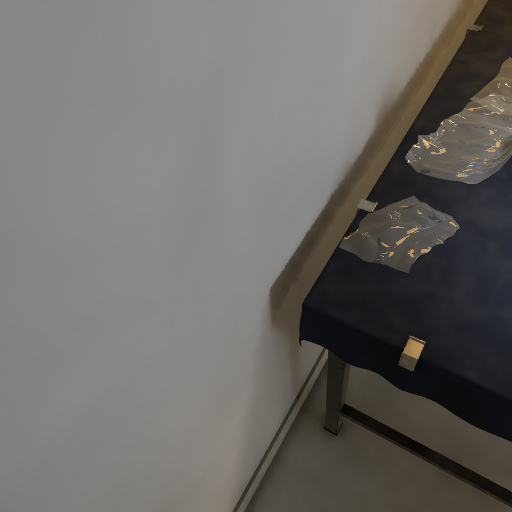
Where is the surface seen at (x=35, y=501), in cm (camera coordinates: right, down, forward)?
(-19.6, 21.8, 42.1)

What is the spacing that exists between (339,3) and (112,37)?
37.4cm

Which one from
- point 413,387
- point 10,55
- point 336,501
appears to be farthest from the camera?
point 336,501

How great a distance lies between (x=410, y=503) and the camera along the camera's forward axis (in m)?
1.156

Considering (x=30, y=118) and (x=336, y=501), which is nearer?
(x=30, y=118)

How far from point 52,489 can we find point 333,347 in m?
0.455

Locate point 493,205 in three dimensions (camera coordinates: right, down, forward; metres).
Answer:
(0.392, -0.083, 0.782)

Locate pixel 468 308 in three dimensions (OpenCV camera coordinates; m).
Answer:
(0.305, 0.075, 0.679)

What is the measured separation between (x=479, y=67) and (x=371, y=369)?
691 millimetres

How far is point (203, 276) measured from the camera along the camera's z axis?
0.537 meters

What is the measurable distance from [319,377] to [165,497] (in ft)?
2.419

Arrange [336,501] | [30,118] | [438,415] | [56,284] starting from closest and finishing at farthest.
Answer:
[30,118] → [56,284] → [336,501] → [438,415]

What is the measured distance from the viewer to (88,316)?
0.388 metres

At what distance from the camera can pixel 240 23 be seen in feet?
1.367

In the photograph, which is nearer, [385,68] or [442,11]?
[385,68]

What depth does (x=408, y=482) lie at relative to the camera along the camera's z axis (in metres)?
1.183

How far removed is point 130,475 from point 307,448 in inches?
30.87

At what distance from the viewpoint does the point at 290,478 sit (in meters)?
1.216

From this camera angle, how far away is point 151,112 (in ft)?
1.185

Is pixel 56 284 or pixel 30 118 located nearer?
pixel 30 118

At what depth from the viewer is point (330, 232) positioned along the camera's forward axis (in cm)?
93.5

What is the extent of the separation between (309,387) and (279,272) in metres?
0.663

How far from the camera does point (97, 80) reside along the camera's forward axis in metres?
0.306
